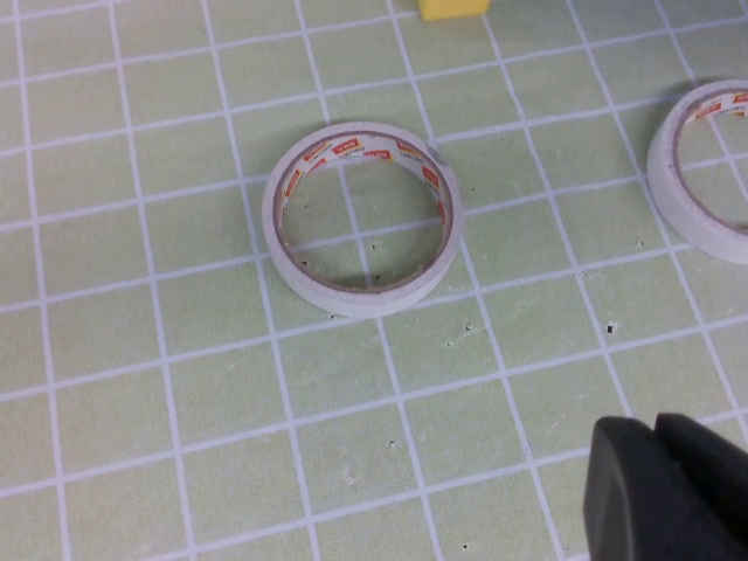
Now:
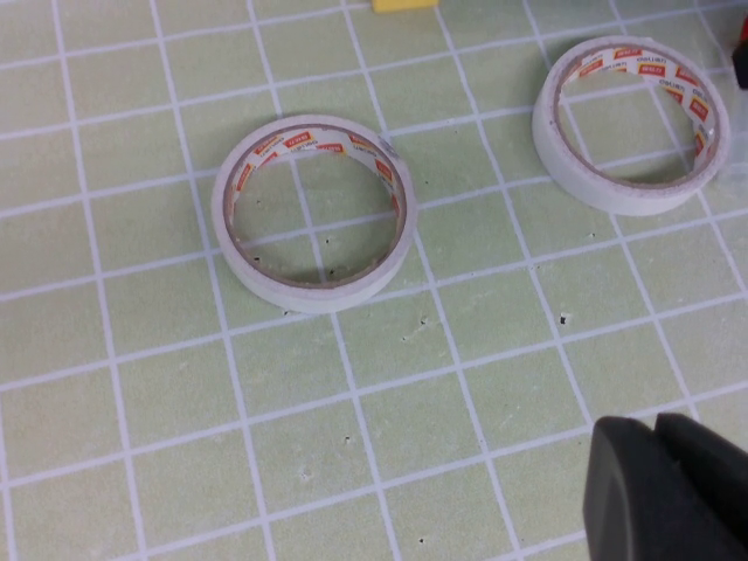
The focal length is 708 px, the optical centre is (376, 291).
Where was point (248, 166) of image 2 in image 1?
[297, 172]
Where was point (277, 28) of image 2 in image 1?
[326, 37]
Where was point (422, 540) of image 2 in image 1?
[466, 546]
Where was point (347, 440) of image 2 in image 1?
[392, 443]
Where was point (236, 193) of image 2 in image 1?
[285, 198]
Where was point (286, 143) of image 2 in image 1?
[335, 149]
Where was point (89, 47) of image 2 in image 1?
[144, 55]
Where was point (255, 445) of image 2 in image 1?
[301, 447]
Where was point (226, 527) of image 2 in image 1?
[272, 527]
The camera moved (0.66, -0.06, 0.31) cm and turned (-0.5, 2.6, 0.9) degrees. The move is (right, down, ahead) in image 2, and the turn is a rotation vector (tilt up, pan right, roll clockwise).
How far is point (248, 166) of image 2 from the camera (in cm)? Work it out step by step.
In image 1: (297, 172)
Lens distortion: small
With the camera's turn undone = (297, 172) rotated by (0.5, -2.6, -0.9) degrees = (262, 166)
Parallax in x = 262 - 248 = 14 px
Pixels from centre = 262 - 376 = -114 px
Depth = (focal length * move right - pixels from centre * move ahead) / parallax = (708 * 0.66 - (-114) * 0.31) / 14 = (467.28 - (-35.34)) / 14 = 502.62 / 14 = 35.9 cm
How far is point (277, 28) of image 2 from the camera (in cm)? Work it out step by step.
In image 1: (326, 37)
Lens distortion: small
With the camera's turn undone = (326, 37) rotated by (0.5, -2.6, -0.9) degrees = (289, 30)
Parallax in x = 289 - 277 = 12 px
Pixels from centre = 289 - 376 = -87 px
Depth = (focal length * move right - pixels from centre * move ahead) / parallax = (708 * 0.66 - (-87) * 0.31) / 12 = (467.28 - (-26.97)) / 12 = 494.25 / 12 = 41.2 cm
